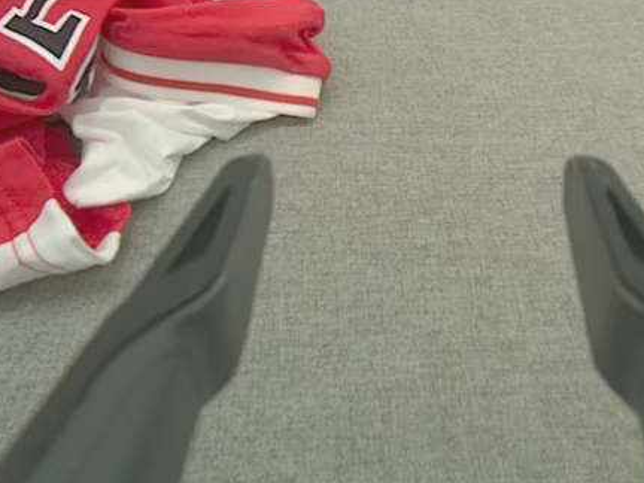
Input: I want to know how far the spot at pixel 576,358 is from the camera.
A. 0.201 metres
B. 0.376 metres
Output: A
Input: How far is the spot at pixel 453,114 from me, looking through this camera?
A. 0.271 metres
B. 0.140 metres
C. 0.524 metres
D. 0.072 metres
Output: A
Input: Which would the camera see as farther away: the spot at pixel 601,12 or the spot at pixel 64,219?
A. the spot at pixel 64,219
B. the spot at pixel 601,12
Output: B
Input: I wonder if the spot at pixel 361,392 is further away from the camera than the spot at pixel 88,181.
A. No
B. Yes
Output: A
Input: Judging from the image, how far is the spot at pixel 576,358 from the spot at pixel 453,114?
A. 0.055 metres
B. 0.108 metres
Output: B
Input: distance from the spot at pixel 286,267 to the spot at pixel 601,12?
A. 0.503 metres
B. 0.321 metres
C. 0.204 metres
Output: C
